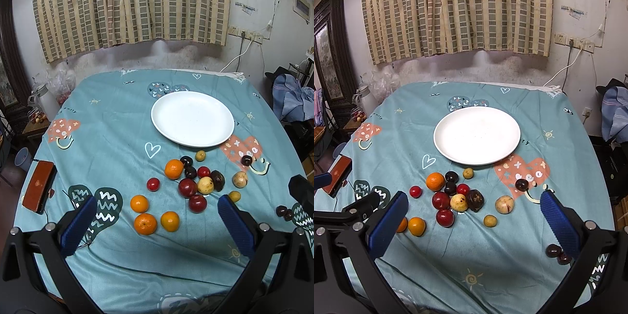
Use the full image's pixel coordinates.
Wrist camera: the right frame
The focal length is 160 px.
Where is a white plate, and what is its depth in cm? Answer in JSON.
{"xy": [477, 135], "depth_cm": 49.6}
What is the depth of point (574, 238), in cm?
6.2
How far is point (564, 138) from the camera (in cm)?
45.2
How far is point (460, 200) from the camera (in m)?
0.32
